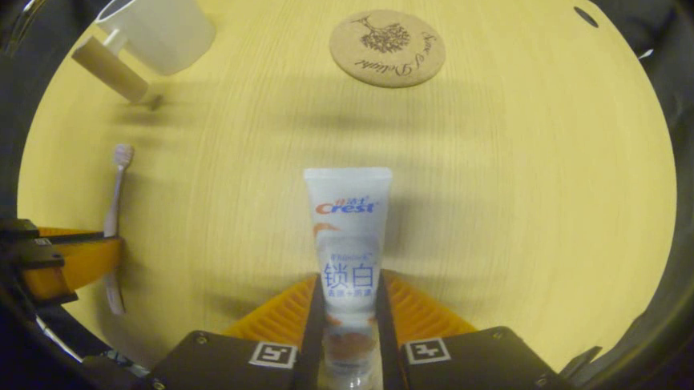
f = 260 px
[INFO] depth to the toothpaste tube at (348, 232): 11.3 centimeters
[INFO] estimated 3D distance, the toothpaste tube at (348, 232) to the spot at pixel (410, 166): 7.1 centimeters
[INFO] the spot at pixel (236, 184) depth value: 15.7 centimeters
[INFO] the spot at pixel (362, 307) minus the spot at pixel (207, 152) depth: -3.4 centimeters
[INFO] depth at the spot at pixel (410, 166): 15.7 centimeters
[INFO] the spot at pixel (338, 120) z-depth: 16.2 centimeters
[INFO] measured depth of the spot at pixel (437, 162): 15.7 centimeters
